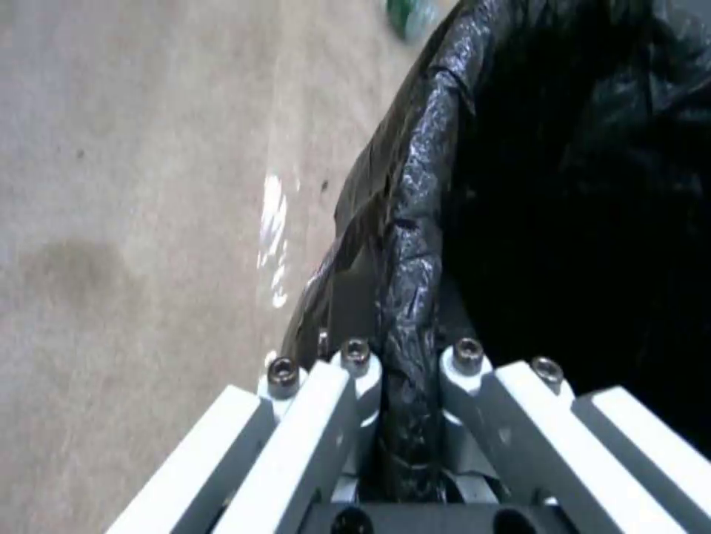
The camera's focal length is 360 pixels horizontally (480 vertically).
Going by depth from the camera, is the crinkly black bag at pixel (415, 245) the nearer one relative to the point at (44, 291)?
yes
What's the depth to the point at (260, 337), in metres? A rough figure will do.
I'd estimate 0.38m.
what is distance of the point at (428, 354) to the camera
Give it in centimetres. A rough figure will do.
Depth: 9cm.
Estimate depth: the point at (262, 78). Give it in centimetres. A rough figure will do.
Estimated at 51cm.
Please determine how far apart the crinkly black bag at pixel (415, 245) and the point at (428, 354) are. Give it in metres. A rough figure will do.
Estimated: 0.02m.
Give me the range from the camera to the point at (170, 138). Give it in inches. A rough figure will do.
Roughly 17in.
